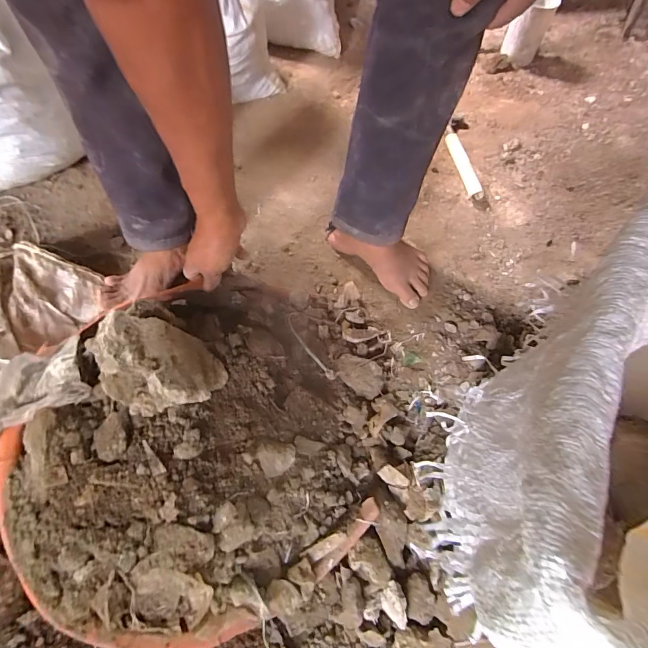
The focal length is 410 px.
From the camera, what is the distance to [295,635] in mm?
494

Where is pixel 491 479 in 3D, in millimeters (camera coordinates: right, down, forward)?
(85, 79, 207)

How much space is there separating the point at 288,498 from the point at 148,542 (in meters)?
0.155

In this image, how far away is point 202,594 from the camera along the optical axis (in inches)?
16.71

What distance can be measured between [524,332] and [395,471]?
12.65 inches

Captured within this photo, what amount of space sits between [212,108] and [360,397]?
0.404 m

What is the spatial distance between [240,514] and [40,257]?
1.658ft

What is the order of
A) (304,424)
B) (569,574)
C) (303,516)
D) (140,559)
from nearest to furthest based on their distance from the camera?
(569,574), (140,559), (303,516), (304,424)

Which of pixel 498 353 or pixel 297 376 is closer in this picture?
pixel 297 376

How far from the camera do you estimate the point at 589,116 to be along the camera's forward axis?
92.4 cm

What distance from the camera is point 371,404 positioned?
58.2 cm

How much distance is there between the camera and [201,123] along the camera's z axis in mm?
373

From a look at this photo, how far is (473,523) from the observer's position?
0.200 m

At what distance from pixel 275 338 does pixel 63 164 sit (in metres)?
0.619

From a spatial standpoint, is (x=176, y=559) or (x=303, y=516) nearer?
(x=176, y=559)

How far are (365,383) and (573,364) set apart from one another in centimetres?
40.7

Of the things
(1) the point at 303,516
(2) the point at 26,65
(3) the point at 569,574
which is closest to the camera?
(3) the point at 569,574

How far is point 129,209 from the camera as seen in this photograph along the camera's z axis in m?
0.603

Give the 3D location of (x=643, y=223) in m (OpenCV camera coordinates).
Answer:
(0.185, -0.058, 0.236)

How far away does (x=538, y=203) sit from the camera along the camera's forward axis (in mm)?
823

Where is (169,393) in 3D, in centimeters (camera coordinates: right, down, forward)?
(-16.0, 7.2, 42.2)

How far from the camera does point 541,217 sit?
80.2 centimetres
